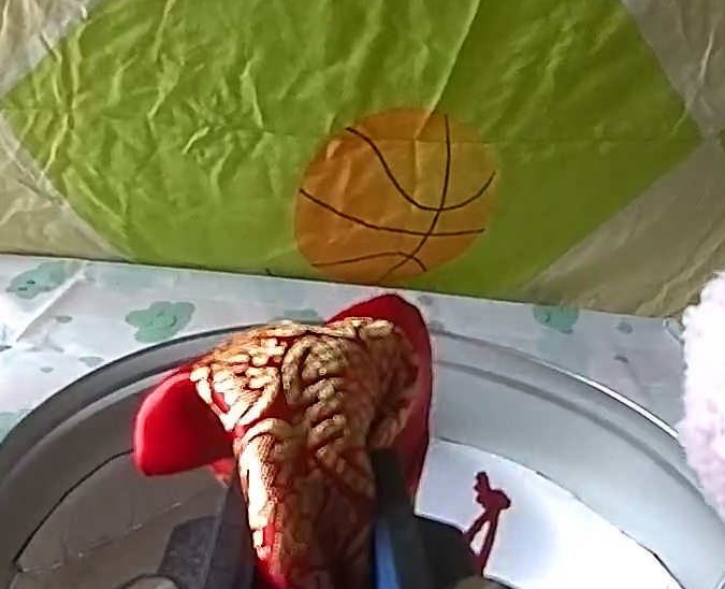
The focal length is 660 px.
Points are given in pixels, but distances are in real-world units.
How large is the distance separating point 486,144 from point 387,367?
14.10 inches

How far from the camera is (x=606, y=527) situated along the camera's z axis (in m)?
0.275

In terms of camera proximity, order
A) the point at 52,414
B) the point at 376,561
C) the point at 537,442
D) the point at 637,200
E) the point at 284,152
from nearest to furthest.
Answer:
1. the point at 376,561
2. the point at 52,414
3. the point at 537,442
4. the point at 284,152
5. the point at 637,200

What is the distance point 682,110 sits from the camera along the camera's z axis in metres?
0.451

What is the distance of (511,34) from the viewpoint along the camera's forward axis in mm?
419

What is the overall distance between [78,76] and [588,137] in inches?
14.58

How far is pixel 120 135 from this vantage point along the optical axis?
436 millimetres

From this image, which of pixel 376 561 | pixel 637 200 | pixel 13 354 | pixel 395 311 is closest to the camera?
pixel 376 561

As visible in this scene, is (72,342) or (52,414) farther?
(72,342)

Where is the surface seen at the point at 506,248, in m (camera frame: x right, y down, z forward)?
(0.113, -0.036, 0.507)

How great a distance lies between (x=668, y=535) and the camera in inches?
9.62

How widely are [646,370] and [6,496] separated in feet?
1.369

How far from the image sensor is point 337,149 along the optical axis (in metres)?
0.451

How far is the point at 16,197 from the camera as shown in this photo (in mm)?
454

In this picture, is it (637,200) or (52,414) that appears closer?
(52,414)

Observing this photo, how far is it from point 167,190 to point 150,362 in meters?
0.228

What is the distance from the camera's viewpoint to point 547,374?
0.962 feet

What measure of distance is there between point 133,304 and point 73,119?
143mm

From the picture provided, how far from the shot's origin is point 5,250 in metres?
0.484

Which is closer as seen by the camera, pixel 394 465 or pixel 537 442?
pixel 394 465

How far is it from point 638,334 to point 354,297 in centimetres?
23.3

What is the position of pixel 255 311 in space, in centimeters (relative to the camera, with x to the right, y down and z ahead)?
(-7.7, 1.2, 46.6)

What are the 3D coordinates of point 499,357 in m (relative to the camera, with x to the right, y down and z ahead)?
(0.065, 0.029, 0.302)
